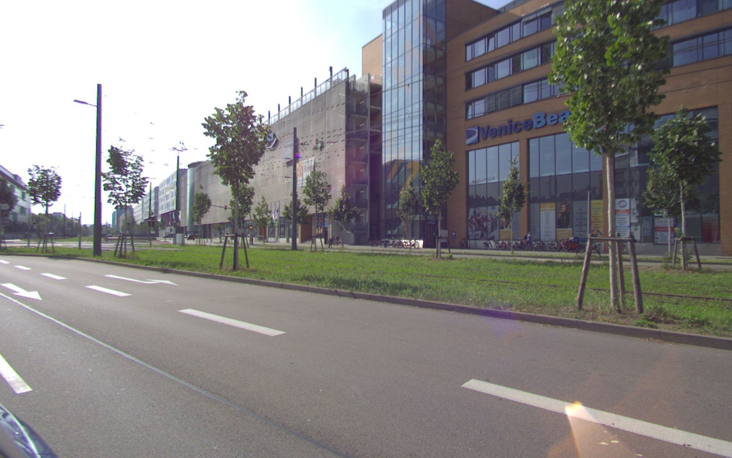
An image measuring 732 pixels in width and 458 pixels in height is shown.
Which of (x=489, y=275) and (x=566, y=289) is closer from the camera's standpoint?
(x=566, y=289)

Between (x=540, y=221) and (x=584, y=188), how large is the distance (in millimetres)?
4847

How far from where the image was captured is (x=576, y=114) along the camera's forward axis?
7993 millimetres

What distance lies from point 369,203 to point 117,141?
39.9m

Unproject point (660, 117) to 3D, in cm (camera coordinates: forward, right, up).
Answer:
(677, 466, 171)

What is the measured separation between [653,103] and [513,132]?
37.3 meters

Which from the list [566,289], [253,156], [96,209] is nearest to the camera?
[566,289]

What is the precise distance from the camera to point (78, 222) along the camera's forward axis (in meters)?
39.6

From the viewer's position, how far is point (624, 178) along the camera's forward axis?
1363 inches

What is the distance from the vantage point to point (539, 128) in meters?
39.8

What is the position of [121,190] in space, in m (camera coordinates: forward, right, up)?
(22.40, -12.64, 1.92)

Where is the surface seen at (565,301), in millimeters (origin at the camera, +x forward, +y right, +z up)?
(8562, 3956, -1395)

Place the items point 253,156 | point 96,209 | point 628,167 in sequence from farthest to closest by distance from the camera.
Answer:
point 628,167 > point 96,209 > point 253,156

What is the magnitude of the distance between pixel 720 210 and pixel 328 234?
44777mm

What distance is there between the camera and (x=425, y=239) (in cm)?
4778

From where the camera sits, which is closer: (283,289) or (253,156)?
(283,289)

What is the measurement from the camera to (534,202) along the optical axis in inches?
1602

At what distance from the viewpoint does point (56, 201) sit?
3078 centimetres

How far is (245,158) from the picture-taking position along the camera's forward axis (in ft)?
47.8

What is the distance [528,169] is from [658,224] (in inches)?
467

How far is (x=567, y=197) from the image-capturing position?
38.2 m

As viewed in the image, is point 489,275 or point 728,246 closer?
point 489,275

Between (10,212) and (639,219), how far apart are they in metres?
52.4
